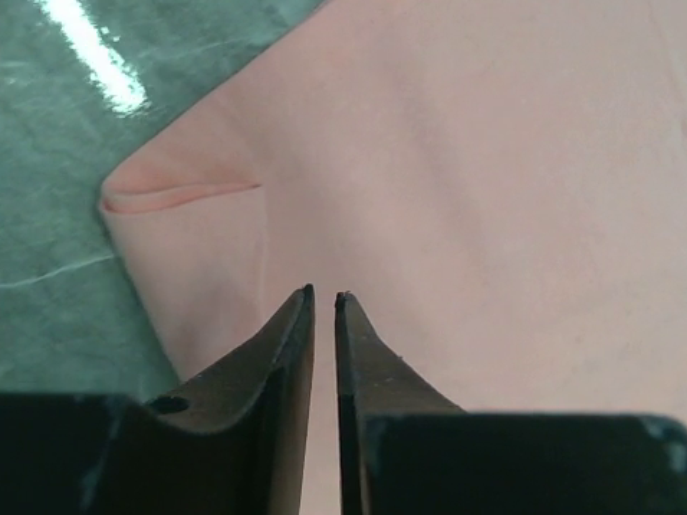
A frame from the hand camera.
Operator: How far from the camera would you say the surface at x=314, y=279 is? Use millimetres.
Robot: 245 mm.
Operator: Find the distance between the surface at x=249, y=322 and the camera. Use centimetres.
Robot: 23.4 cm.
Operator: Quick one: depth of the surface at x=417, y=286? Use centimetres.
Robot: 27.5 cm.
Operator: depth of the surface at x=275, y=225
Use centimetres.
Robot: 22.9 cm.
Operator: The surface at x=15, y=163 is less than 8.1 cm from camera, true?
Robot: No.
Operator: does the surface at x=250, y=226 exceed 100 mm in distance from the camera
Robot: Yes.
